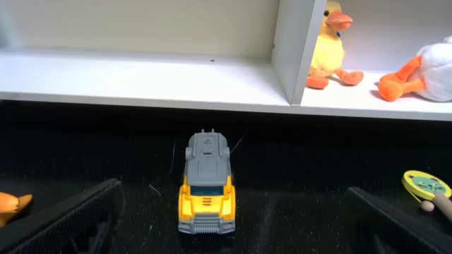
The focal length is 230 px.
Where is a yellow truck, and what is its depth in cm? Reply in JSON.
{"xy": [207, 190], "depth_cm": 22.1}
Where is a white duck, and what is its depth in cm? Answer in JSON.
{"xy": [422, 77], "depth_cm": 30.9}
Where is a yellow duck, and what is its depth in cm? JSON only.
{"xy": [336, 21], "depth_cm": 32.4}
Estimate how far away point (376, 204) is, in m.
0.079
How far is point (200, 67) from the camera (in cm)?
39.3
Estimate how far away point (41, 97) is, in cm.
29.8
